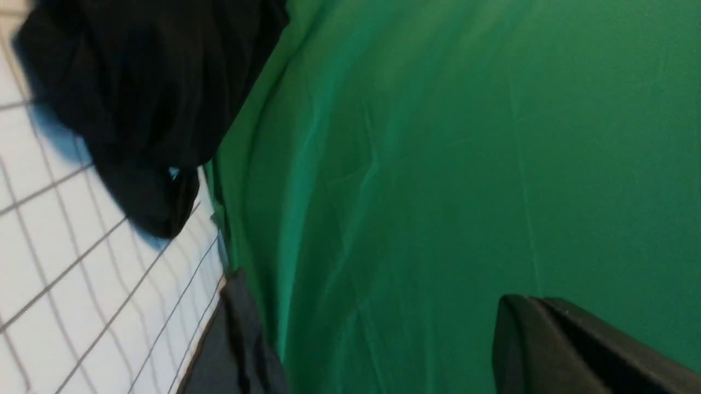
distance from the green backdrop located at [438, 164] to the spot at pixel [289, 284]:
25.5 centimetres
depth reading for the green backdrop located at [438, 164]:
63.3 centimetres
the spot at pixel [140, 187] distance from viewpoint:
41.2 centimetres
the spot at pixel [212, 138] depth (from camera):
40.8 centimetres
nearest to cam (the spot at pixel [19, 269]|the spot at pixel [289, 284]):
the spot at pixel [19, 269]
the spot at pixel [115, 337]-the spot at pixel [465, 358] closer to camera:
the spot at pixel [115, 337]
